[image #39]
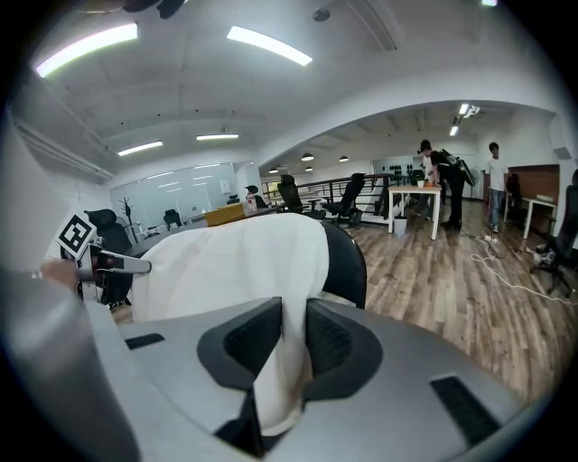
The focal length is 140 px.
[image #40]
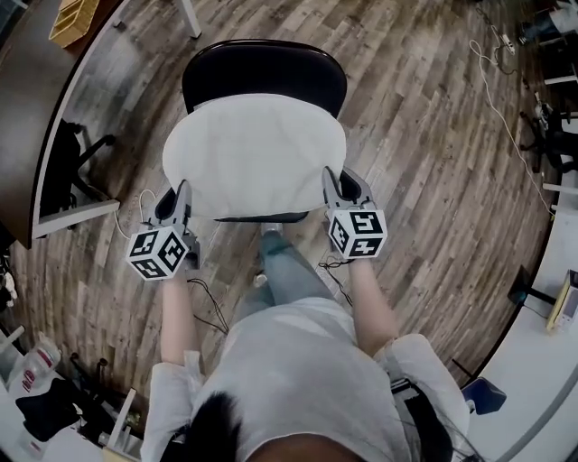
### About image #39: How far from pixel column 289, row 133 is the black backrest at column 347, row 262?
4.14 metres

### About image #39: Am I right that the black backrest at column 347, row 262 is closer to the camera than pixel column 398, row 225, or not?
Yes

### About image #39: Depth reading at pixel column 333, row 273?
0.31 metres

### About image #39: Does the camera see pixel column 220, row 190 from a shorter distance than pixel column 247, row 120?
No

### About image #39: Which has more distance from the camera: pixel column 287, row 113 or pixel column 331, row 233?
Pixel column 287, row 113

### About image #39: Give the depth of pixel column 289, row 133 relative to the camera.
3.32 metres

